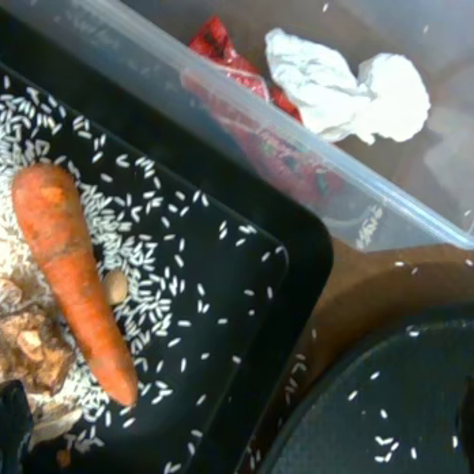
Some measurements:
Input: lateral delta fingertips to the orange carrot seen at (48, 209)
A rough figure will do. Answer in a sentence.
Output: My estimate is 9 cm left.
Input: How far is the orange carrot beyond where the jaws currently end, along the gripper axis? A rough figure will do. Tell me briefly.
Output: About 13 cm, forward only.
